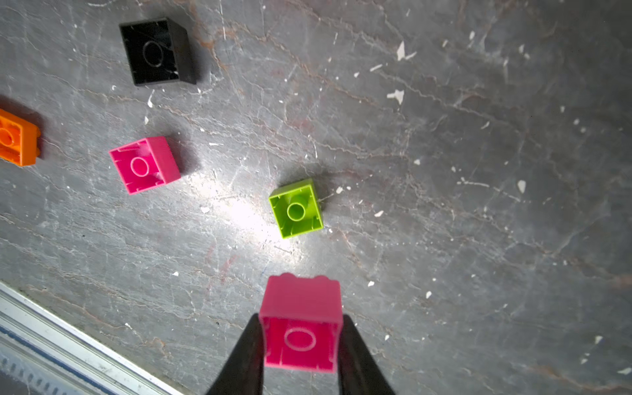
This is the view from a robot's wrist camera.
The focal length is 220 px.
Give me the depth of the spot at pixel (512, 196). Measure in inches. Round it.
It's 6 in away.
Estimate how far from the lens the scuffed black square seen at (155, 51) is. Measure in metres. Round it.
It's about 0.14 m away.
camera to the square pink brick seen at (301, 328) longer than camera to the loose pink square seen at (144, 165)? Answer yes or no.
No
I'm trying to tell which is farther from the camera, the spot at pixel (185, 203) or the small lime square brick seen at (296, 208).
It's the spot at pixel (185, 203).
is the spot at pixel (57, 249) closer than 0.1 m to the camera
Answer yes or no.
No
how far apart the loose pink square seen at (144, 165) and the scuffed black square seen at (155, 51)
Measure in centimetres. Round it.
They're about 7 cm apart.
